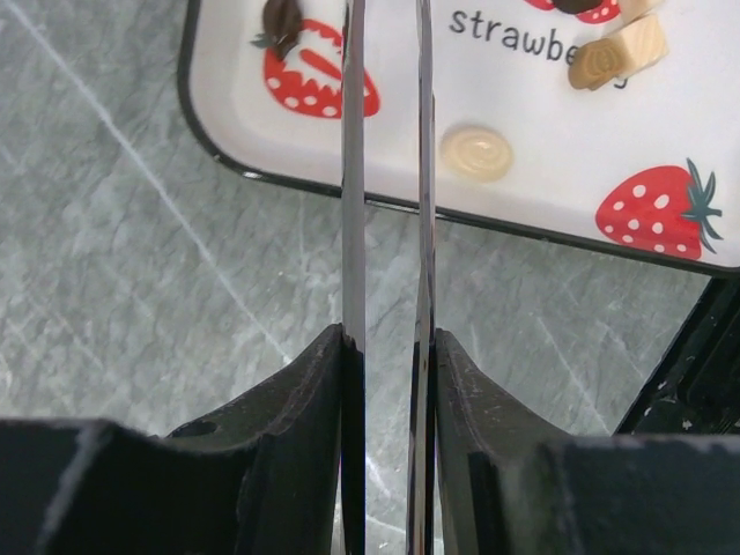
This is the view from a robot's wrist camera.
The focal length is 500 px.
Say the chocolate at (287, 29) slides left. Does it end up farther from the gripper? Answer: Yes.
Should the robot shift its gripper right or left to close the space between the gripper and the white strawberry-printed tray at (658, 176)? Answer: Right.
In the direction the gripper is pointing, would moving 7 cm take the fingertips beyond the chocolate at (287, 29)? Answer: No.
Where is the white strawberry-printed tray at (658, 176) vertically in the frame compared to the chocolate at (287, 29), up or down? Answer: Down.
